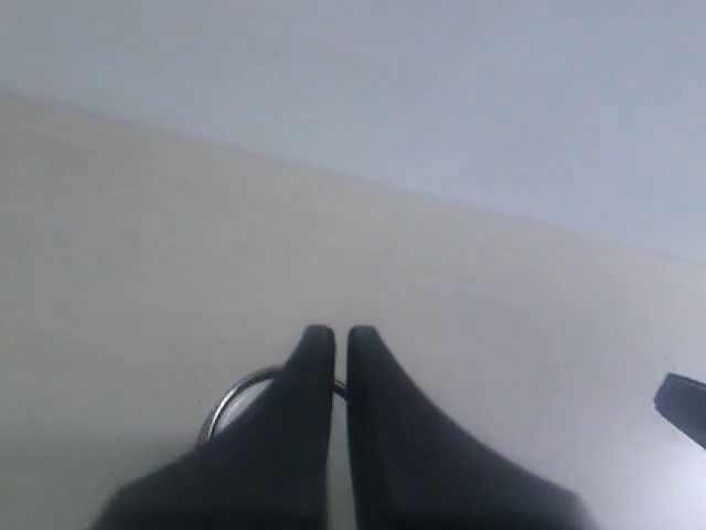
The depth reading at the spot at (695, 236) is 1041 mm.
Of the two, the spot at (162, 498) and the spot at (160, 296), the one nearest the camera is the spot at (162, 498).
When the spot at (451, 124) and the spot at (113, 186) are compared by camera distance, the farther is the spot at (451, 124).
